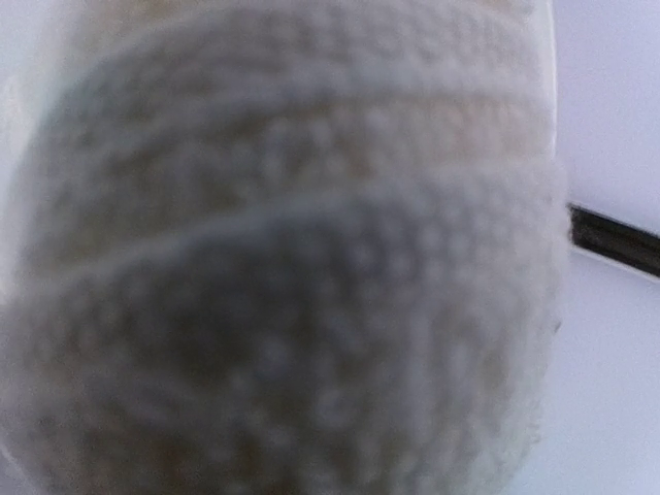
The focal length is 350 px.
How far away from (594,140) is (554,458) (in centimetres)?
27.8

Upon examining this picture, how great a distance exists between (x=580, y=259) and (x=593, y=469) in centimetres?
21.3

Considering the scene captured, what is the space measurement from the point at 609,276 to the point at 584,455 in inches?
7.06

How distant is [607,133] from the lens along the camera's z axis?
208 millimetres

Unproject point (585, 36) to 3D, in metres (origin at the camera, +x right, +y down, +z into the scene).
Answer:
(0.180, -0.144, 0.163)

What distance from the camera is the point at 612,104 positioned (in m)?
0.185

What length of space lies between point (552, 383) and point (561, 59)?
276mm

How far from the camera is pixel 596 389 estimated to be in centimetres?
24.0

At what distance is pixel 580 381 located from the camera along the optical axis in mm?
252

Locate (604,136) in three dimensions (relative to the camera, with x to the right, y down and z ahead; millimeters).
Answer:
(230, -90, 211)

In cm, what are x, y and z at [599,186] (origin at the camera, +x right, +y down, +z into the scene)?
(26.1, -5.8, 25.5)

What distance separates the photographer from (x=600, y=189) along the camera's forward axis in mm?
258

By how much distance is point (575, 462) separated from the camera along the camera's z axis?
21.9 centimetres

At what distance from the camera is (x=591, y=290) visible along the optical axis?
0.933ft

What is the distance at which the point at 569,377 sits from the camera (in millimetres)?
258

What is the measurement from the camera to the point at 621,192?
0.790ft
